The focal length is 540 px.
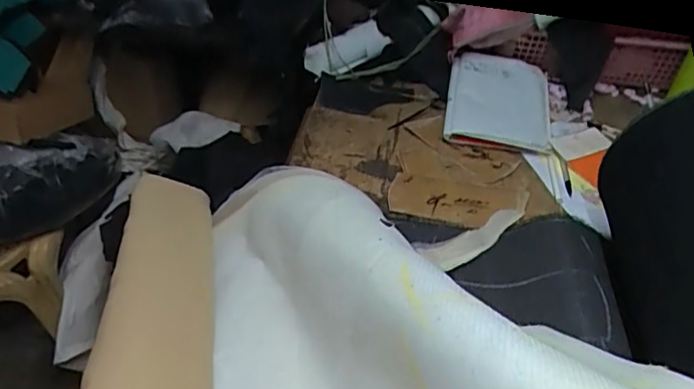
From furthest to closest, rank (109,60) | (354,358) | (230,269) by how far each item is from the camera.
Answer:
(109,60) → (230,269) → (354,358)

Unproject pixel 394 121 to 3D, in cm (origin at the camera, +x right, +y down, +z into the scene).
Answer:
(6.9, -10.6, 78.8)

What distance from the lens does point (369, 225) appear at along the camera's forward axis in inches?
19.11

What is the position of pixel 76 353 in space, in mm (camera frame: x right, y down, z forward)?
(-560, 330, 1112)

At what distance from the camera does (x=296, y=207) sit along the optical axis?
546 mm

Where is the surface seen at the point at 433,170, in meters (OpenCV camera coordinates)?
(0.113, -0.031, 0.701)

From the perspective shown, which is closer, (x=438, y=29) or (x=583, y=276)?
(x=583, y=276)

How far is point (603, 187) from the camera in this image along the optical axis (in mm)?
577

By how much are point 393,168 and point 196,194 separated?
0.25 metres

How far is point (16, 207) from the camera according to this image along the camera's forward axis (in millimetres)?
987

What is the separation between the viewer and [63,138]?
3.483ft

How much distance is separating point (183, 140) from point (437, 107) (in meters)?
0.60

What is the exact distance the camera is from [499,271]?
1.875 ft

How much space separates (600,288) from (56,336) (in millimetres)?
1033

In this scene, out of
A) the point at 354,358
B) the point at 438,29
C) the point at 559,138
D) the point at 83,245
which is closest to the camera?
the point at 354,358

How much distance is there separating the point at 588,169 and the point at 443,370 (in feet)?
1.51

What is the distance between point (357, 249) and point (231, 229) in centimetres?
22.6

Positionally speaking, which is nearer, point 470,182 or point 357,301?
point 357,301

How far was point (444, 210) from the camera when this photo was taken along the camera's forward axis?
2.140ft

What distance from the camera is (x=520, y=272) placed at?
56.2cm

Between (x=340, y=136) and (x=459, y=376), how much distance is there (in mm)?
446

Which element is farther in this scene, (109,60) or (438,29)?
(109,60)

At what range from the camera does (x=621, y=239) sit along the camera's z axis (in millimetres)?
611
